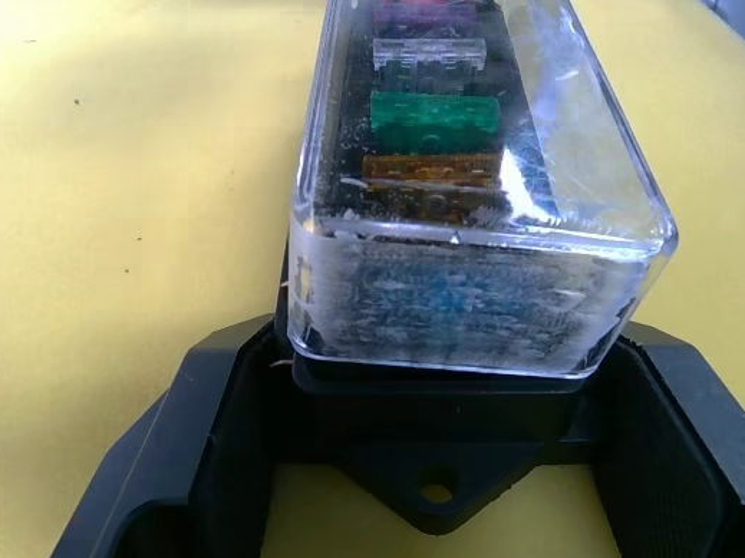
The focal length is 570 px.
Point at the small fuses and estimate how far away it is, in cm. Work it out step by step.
Pixel: (437, 118)
Edges: (371, 121), (498, 128)
Size in the image = √((498 - 371)² + (128 - 121)²) = 127 px
Real size ≈ 1.7 cm
Depth = focal length × real size / size in the image = 570 × 1.7 / 127 = 7.6 cm
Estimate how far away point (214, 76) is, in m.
0.169
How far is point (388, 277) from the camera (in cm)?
6.3
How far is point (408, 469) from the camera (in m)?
0.076
